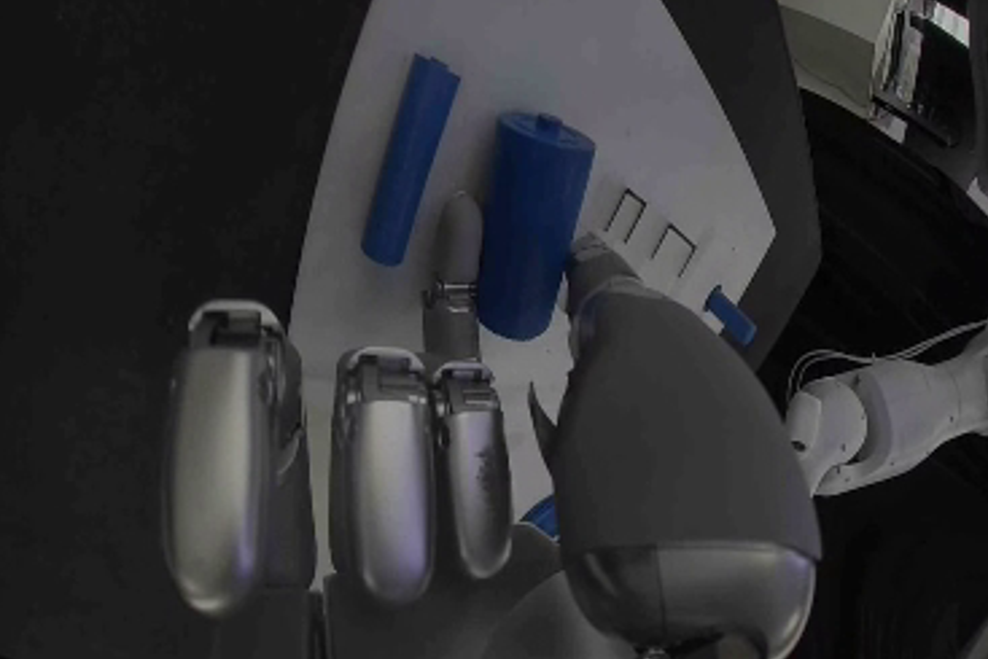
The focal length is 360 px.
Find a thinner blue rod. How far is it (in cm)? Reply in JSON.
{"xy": [407, 160], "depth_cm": 9.9}
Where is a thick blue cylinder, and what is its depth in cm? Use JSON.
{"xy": [526, 219], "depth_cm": 11.4}
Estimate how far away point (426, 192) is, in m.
0.121
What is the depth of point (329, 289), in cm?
11.8
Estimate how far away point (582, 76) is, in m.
0.128
